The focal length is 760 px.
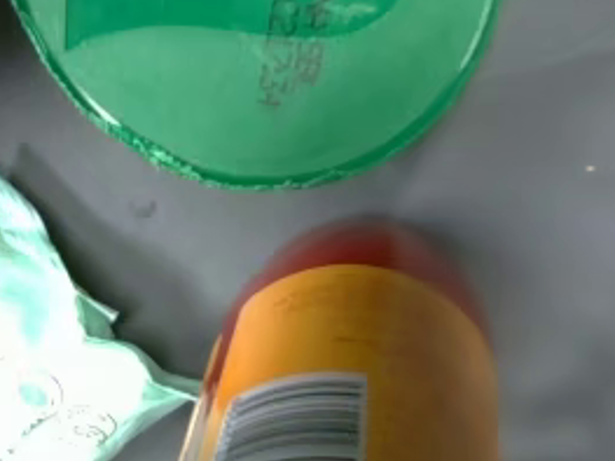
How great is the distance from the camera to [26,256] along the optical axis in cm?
18.9

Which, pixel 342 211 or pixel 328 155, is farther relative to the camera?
pixel 342 211

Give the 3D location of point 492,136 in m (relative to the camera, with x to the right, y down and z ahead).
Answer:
(0.046, -0.023, 0.184)

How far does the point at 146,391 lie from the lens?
0.619 ft

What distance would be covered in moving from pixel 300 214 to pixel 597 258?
0.077m

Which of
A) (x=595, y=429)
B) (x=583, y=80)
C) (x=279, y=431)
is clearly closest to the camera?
(x=279, y=431)

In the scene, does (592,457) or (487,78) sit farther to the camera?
(592,457)

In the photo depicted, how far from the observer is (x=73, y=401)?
0.190 meters

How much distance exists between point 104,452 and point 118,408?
1.5 cm

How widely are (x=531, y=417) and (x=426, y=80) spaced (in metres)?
0.132

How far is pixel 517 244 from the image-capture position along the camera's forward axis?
0.190m

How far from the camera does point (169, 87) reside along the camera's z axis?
0.350 ft

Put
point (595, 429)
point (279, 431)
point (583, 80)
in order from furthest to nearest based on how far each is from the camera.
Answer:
point (595, 429), point (583, 80), point (279, 431)

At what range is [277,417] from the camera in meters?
0.107

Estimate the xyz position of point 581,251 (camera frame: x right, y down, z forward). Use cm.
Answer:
(7.1, 0.5, 18.8)

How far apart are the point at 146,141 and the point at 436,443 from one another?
0.059m

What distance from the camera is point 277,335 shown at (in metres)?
0.127

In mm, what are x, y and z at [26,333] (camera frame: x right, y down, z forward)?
(-64, 24, 188)

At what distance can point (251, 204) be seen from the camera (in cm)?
19.7

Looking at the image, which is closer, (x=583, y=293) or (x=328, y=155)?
(x=328, y=155)

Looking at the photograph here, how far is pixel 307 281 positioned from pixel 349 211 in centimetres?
5.6

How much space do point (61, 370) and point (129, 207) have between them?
43mm

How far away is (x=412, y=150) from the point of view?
0.189 m
